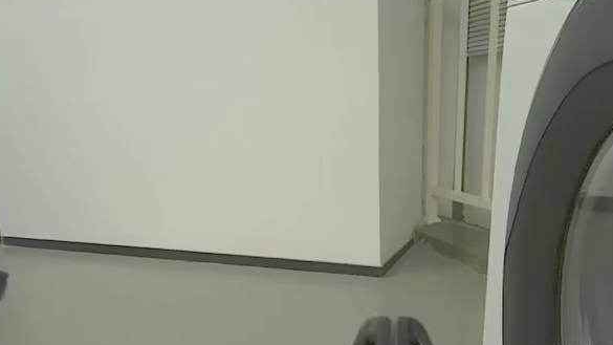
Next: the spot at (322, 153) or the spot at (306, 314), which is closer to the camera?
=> The spot at (306, 314).
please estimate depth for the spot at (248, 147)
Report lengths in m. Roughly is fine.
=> 1.7 m.
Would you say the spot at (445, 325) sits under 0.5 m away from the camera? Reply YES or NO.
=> NO.
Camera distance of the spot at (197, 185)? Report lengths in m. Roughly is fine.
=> 1.8 m.
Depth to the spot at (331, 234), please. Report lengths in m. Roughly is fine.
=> 1.7 m.
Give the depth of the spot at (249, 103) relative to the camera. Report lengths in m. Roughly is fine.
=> 1.7 m.
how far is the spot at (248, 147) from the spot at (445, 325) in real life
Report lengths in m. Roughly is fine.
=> 0.9 m.
